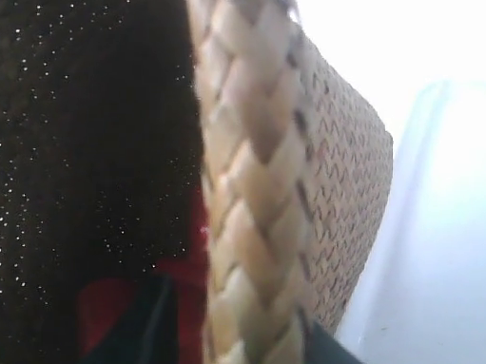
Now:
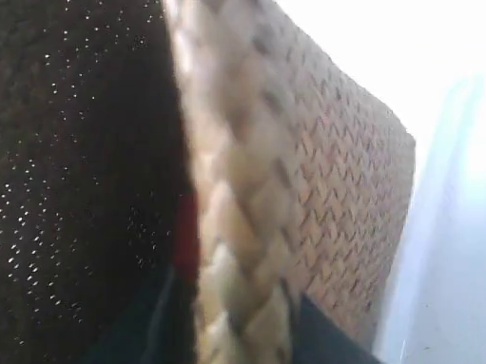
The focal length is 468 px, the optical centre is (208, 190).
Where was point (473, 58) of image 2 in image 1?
[446, 24]
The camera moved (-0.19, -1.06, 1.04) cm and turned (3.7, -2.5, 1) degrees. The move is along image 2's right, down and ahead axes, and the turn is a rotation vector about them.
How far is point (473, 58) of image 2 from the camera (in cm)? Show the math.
Same point in image 1: (446, 24)
Lens distortion: small
Without the rotation = (446, 24) rotated by (-3.7, 2.5, -1) degrees = (464, 50)
Shift in x = 464 − 473 = -9 px, too small to triangulate
Estimated depth ≈ 43.8 cm
